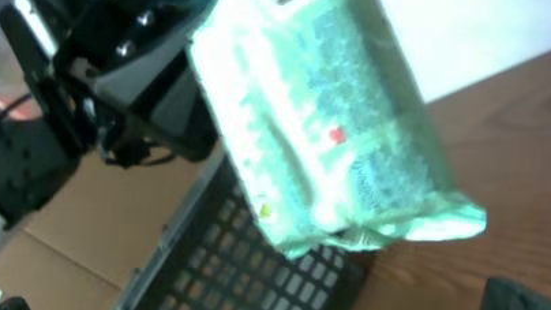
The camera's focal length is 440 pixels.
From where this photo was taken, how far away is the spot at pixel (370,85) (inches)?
I'd estimate 5.2 in.

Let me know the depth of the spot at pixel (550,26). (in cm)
Looks like 57.0 cm.

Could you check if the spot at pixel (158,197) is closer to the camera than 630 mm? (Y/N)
N

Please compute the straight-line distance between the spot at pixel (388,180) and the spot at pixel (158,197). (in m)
Just about 0.934 m.

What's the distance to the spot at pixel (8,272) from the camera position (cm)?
Close to 91.5 cm.

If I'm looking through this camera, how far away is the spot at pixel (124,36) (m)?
About 0.223 m.

